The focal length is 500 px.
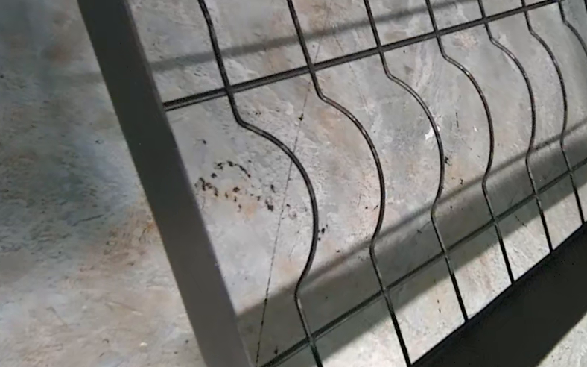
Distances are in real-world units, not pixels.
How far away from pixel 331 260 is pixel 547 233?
0.453ft

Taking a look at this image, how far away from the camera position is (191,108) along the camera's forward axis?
19.8 cm

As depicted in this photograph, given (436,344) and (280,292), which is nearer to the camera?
(280,292)

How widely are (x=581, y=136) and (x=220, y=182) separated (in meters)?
0.229

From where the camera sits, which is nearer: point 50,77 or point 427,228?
point 50,77

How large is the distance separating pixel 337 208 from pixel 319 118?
0.120 ft

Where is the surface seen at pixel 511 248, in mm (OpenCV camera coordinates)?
(119, 34, 257)

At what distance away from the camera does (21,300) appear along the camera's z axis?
0.178 meters

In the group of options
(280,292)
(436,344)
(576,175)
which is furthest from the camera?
(576,175)

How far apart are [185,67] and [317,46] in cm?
5.3

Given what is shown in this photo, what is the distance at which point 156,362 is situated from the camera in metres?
0.191

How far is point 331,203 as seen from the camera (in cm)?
21.6

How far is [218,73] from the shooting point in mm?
201

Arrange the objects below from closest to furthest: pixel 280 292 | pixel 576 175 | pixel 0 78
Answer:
pixel 0 78 → pixel 280 292 → pixel 576 175

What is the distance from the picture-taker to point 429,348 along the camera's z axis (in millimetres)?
233

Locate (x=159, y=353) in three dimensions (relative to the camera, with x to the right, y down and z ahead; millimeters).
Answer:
(-43, 54, 192)

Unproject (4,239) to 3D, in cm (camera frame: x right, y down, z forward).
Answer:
(-8.2, 1.5, 17.7)

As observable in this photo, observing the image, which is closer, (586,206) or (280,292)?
(280,292)

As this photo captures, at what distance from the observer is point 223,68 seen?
0.186 meters

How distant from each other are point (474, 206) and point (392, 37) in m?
0.091

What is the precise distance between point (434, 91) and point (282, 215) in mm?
96

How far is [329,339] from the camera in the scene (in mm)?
215

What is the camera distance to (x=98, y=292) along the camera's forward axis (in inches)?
7.32
